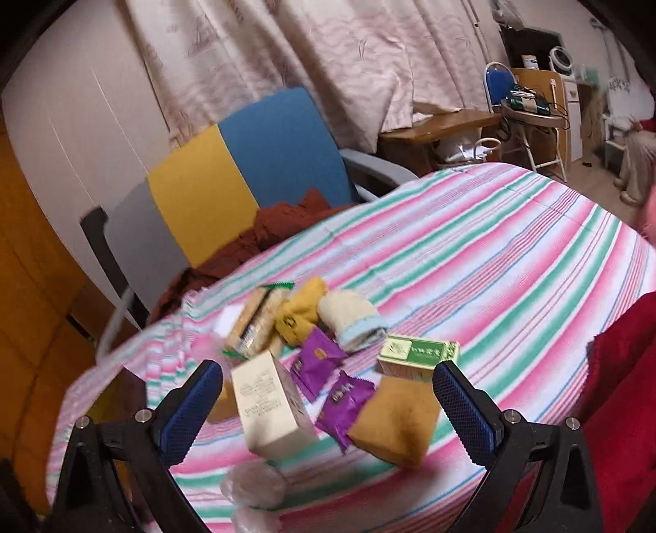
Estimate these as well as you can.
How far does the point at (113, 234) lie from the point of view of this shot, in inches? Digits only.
33.4
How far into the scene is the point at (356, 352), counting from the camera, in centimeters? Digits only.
26.9
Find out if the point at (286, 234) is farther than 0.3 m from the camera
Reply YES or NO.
YES
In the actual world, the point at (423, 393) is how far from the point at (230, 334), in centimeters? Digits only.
22.2
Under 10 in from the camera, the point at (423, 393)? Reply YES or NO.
YES
